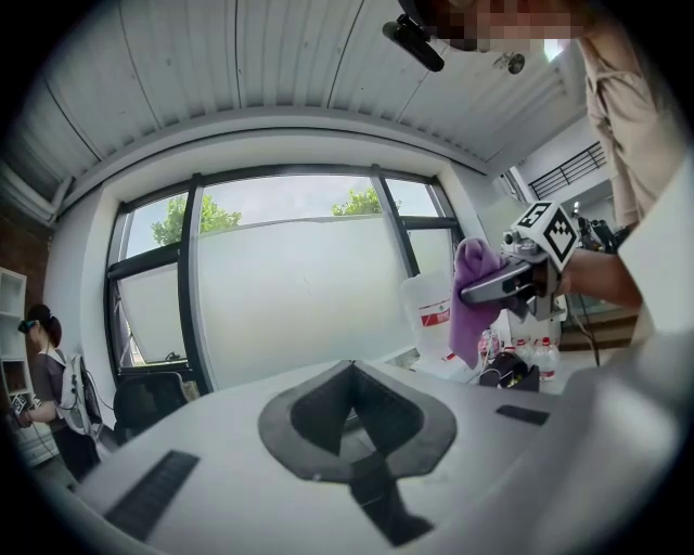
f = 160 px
Between the point at (397, 353) and the point at (482, 168), the one that comes first in depth is the point at (397, 353).
The photo places the cloth at (468, 325) at a depth of 0.19 m.
Comparing the point at (445, 193) and the point at (207, 214), the smaller distance from the camera belongs to the point at (207, 214).
Measured from the camera, the point at (238, 304) is 1.01 m away.
From where the picture was taken, the point at (373, 263) is about 1.35 m away.
